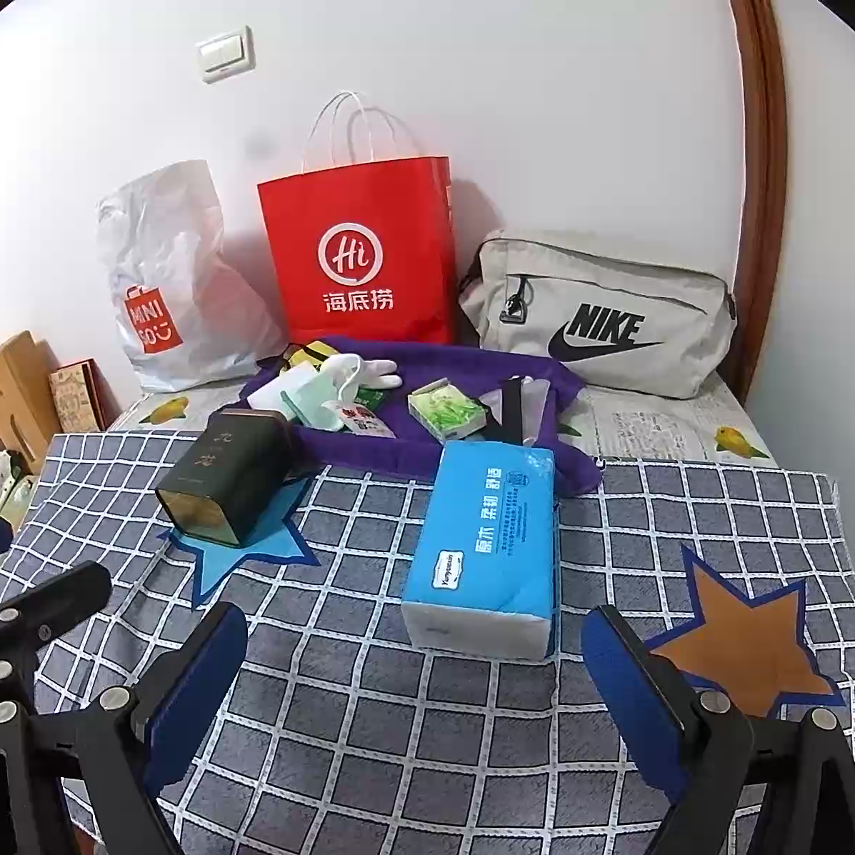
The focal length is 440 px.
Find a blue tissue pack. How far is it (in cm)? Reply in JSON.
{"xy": [478, 591], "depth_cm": 24.5}
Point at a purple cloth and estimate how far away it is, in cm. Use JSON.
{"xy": [475, 372], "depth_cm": 52.6}
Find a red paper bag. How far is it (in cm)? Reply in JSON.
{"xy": [360, 236], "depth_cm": 47.7}
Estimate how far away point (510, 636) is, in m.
0.249
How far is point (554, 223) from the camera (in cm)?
54.1
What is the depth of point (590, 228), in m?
0.536
